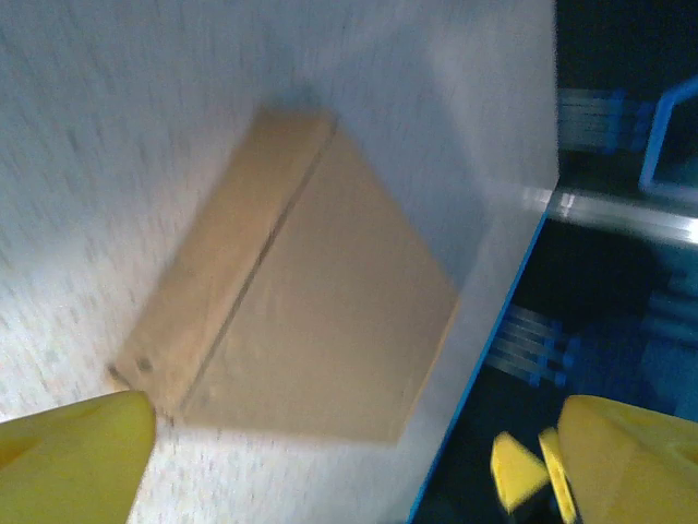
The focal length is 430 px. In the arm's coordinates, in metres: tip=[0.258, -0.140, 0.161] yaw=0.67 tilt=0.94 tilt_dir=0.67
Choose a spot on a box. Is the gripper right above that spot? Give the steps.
Box: pixel (297, 313)
Where the gripper would land: (62, 246)
Gap right in the picture: about 0.080 m
Gap up in the picture: about -0.056 m
Picture right, in the arm's axes = (cos(yaw), sin(yaw)) = (cos(0.67), sin(0.67)) = (0.784, 0.621)
Picture up, in the arm's axes = (-sin(yaw), cos(yaw)) = (-0.621, 0.784)
Move = gap right * picture right + gap up * picture up = 0.080 * (0.784, 0.621) + (-0.056) * (-0.621, 0.784) = (0.097, 0.006) m
Target = tip + move = (0.258, -0.140) + (0.097, 0.006) = (0.355, -0.134) m
Length of the move = sqrt(0.097^2 + 0.006^2) = 0.097 m
Lined up (within 0.02 m)? 0.097 >= 0.02, so no
